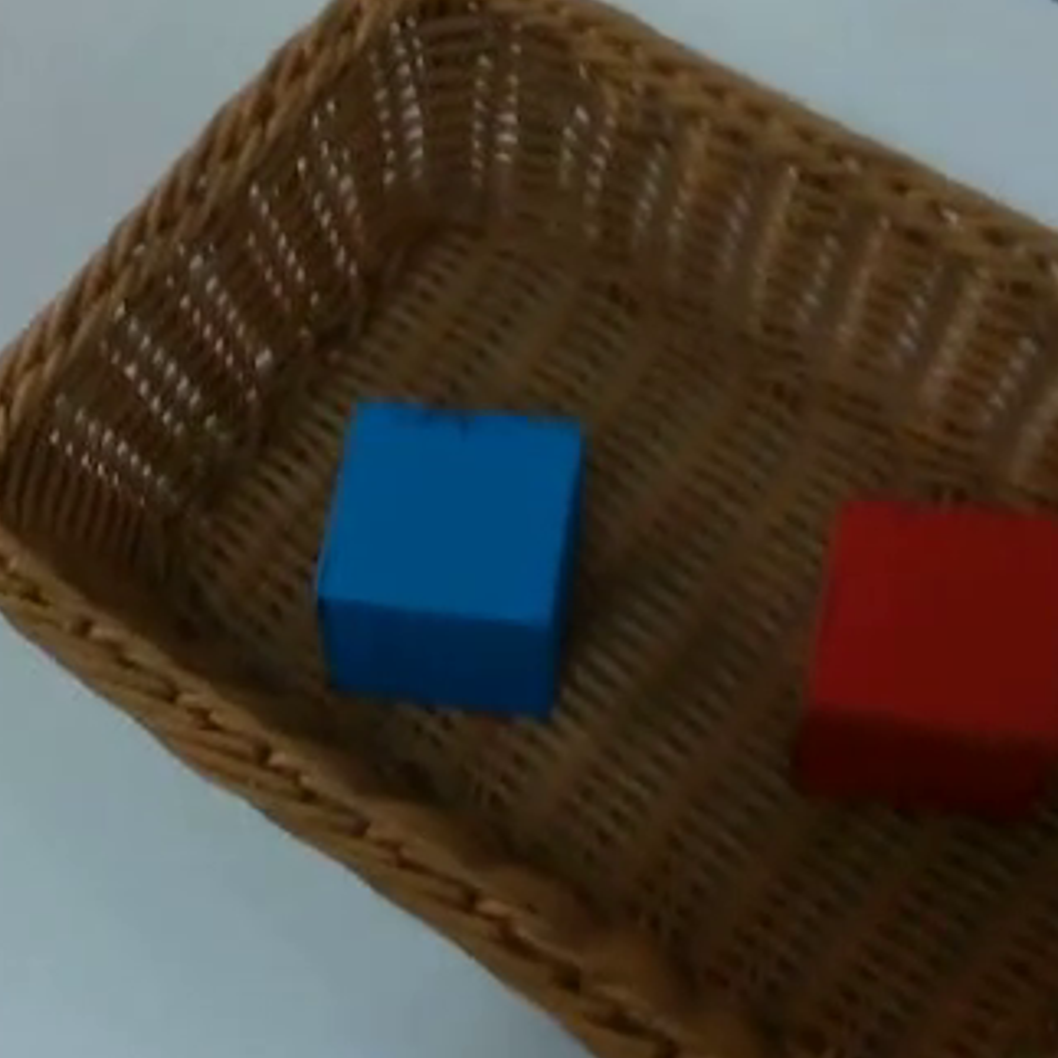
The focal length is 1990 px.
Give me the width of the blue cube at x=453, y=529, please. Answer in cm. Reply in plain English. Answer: To grasp the blue cube at x=453, y=529, the gripper must open about 5.1 centimetres.
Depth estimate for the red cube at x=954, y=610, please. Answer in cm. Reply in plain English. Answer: Relative to the camera, the red cube at x=954, y=610 sits at a depth of 39.1 centimetres.
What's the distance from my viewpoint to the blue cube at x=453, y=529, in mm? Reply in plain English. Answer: The depth of the blue cube at x=453, y=529 is 412 millimetres.
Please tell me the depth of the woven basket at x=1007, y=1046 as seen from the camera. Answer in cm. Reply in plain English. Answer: Looking through the camera, the woven basket at x=1007, y=1046 is about 40.8 centimetres away.
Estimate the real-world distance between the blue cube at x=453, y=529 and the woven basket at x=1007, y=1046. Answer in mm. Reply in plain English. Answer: The distance of the blue cube at x=453, y=529 from the woven basket at x=1007, y=1046 is about 154 millimetres.
